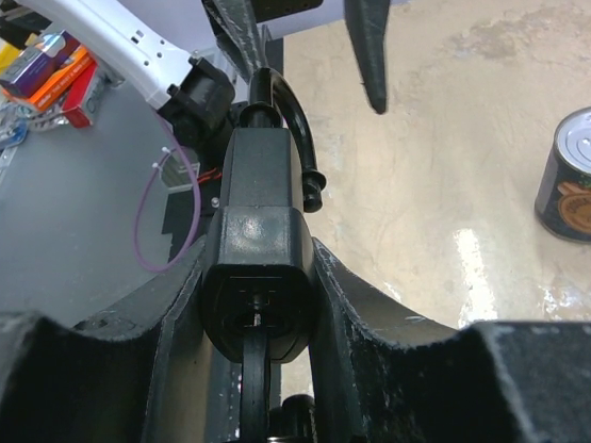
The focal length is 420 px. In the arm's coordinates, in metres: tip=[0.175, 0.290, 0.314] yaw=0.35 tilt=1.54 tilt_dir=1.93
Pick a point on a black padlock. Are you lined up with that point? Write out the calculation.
Black padlock: pixel (257, 209)
Spot straight below the gripper: (372, 407)
Offset right in the picture ~ 0.016 m (measured parallel to the ground, though from here the point appears left of the landing spot)
Offset up in the picture ~ -0.021 m (measured parallel to the ground, though from here the point appears above the landing spot)
Picture right, in the arm's axes = (cos(yaw), sin(yaw)) = (cos(0.35), sin(0.35)) = (0.939, 0.343)
Picture up, in the arm's axes = (-sin(yaw), cos(yaw)) = (-0.343, 0.939)
Move = offset right * picture right + offset up * picture up = 0.016 * (0.939, 0.343) + (-0.021) * (-0.343, 0.939) = (0.022, -0.014) m
New position = tip + move = (0.175, 0.290) + (0.022, -0.014) = (0.197, 0.276) m
Distance to move = sqrt(0.022**2 + (-0.014)**2) = 0.026 m
Lined up (within 0.02 m)? 0.026 >= 0.02, so no
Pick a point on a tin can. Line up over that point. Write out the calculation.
Tin can: pixel (569, 175)
Spot straight below the gripper: (372, 407)
Offset right in the picture ~ 0.190 m
Offset up in the picture ~ 0.137 m
Picture right, in the arm's axes = (cos(yaw), sin(yaw)) = (cos(0.35), sin(0.35)) = (0.939, 0.343)
Picture up, in the arm's axes = (-sin(yaw), cos(yaw)) = (-0.343, 0.939)
Move = offset right * picture right + offset up * picture up = 0.190 * (0.939, 0.343) + 0.137 * (-0.343, 0.939) = (0.131, 0.194) m
New position = tip + move = (0.175, 0.290) + (0.131, 0.194) = (0.306, 0.484) m
Distance to move = sqrt(0.131**2 + 0.194**2) = 0.234 m
Lined up to begin with (within 0.02 m)? 0.234 >= 0.02, so no
